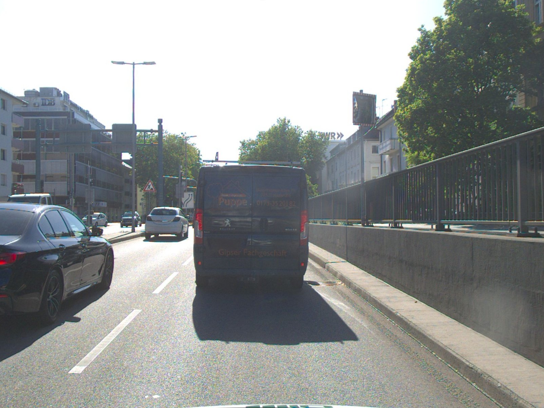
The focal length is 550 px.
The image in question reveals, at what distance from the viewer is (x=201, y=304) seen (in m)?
8.79

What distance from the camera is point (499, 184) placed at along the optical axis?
21.0 ft

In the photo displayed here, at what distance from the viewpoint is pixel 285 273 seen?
30.4 ft

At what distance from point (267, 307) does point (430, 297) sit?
2391 mm

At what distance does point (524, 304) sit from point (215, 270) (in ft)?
17.3

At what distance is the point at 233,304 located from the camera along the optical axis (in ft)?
27.9

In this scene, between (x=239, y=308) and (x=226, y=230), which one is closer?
(x=239, y=308)

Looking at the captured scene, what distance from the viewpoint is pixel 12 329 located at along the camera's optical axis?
645 centimetres

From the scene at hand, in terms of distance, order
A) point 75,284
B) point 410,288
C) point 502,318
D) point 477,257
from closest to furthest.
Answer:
1. point 502,318
2. point 477,257
3. point 410,288
4. point 75,284

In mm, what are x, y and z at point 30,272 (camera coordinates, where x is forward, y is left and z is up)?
(6043, 2681, -730)

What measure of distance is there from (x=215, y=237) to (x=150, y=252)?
905 cm

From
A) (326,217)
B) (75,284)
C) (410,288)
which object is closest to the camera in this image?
(410,288)

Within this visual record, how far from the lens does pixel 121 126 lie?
38.9m

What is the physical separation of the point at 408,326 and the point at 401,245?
2340 millimetres

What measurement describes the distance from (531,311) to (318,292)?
5010mm

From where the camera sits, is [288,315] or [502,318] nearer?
[502,318]

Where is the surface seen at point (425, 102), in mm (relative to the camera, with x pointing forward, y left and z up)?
(29137, -8112, 5096)

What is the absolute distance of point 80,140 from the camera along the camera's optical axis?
38723mm

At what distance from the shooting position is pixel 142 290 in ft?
31.7

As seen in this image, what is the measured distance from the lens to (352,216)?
1491 centimetres

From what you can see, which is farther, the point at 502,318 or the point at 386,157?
the point at 386,157

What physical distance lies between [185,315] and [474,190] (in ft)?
13.6

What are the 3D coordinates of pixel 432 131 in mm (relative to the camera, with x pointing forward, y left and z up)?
(30179, -8755, 3790)
